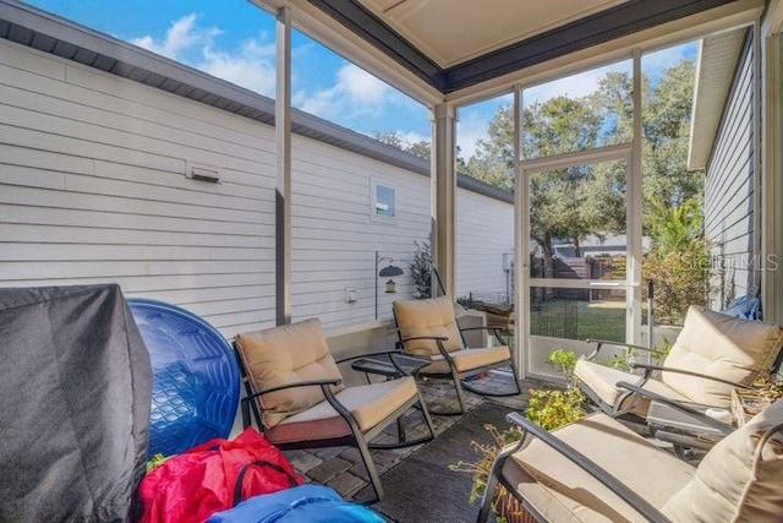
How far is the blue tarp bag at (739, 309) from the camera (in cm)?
273.4
